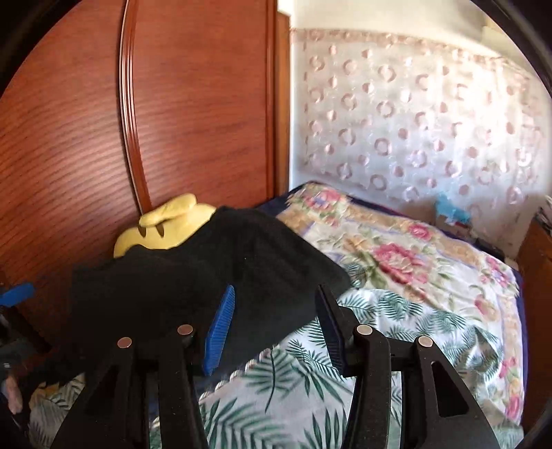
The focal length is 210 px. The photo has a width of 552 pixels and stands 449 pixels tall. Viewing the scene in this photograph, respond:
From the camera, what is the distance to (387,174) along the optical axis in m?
1.502

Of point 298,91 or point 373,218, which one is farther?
point 298,91

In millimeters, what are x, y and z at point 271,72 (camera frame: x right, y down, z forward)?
(-21, -777, 812)

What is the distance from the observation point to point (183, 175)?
27.66 inches

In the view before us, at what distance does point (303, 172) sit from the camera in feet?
6.536

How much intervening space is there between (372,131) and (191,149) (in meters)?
1.376

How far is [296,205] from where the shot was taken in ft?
3.541

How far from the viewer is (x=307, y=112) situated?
1661 mm

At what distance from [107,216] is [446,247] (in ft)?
4.652

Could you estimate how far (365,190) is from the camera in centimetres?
167.8

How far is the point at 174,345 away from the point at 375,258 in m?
0.839

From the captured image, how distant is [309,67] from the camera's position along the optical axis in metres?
1.410

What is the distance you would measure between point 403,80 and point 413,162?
644 mm

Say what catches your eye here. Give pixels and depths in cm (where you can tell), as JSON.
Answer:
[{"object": "floral quilt", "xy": [396, 248], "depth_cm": 82.4}, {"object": "leaf-print sheet", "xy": [311, 397]}]

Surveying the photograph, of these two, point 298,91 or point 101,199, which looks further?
point 298,91

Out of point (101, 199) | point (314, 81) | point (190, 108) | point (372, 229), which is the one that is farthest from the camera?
point (314, 81)

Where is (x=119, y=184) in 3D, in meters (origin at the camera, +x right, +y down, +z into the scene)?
(-0.502, -0.161, 0.539)

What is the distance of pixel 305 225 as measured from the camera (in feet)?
3.169
